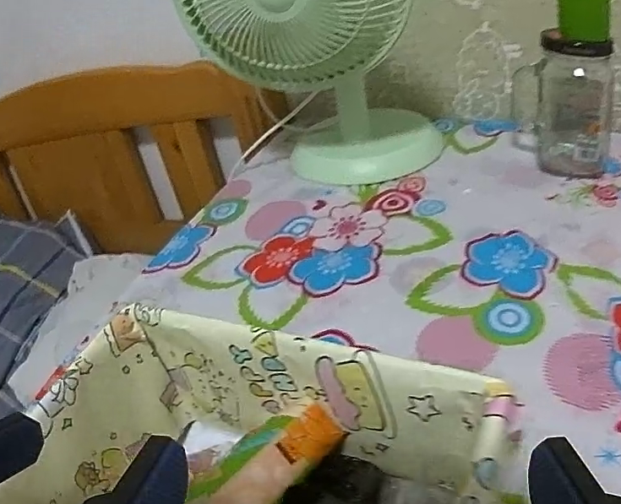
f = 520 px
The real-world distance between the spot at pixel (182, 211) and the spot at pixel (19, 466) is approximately 0.764 m.
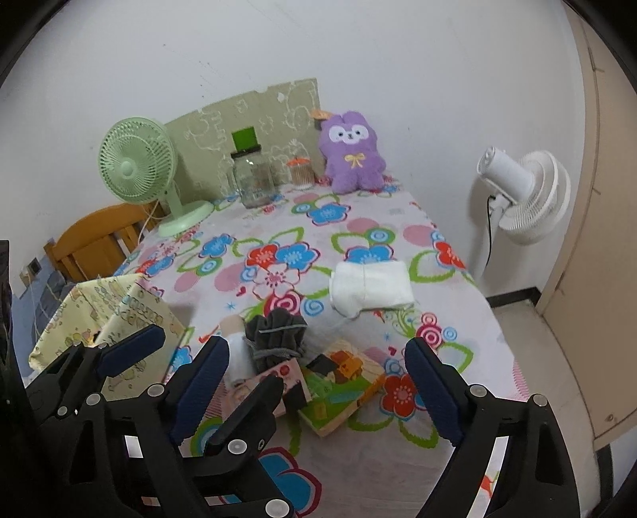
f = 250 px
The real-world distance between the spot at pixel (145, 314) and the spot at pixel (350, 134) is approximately 0.522 m.
